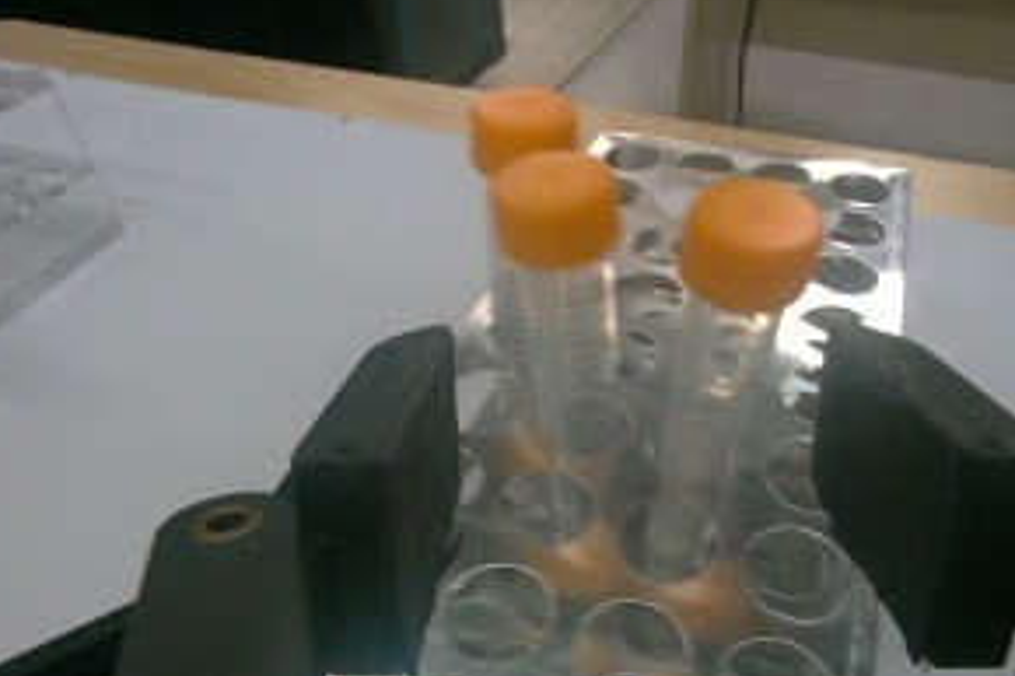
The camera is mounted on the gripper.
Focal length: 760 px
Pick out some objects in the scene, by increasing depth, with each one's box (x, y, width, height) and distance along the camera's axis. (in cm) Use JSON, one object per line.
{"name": "clear tube orange cap", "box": [679, 179, 143, 133], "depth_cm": 11.0}
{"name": "clear tube orange cap", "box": [490, 151, 130, 119], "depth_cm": 11.9}
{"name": "clear tube orange cap", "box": [469, 88, 109, 87], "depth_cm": 14.1}

